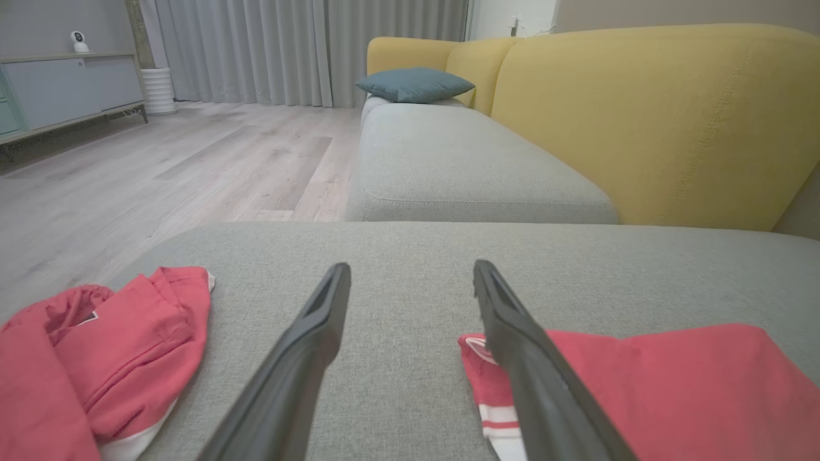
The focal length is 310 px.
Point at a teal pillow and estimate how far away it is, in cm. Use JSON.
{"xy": [419, 85], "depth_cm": 155.0}
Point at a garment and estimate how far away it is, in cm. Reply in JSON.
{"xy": [100, 346], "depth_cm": 19.0}
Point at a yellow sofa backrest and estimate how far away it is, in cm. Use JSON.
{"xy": [673, 109], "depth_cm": 56.8}
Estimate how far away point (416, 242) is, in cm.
37.5
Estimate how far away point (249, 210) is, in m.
1.223
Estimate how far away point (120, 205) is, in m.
1.196
